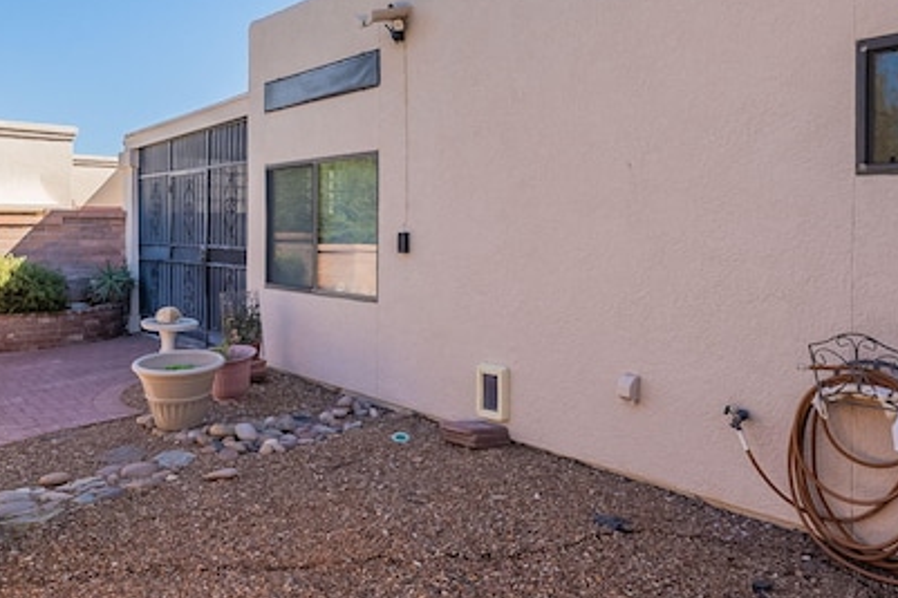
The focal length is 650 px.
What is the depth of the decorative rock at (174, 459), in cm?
471.5
